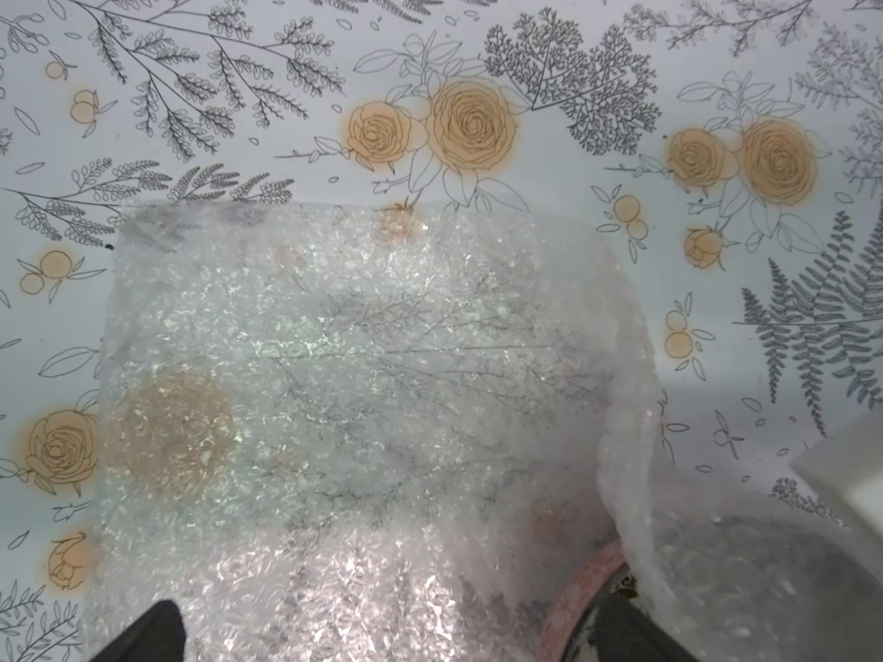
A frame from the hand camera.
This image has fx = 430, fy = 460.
**Check whether the bubble wrap @ <375, 382> sits less than 6 centimetres away from the jaw tips. (Y/N)**
N

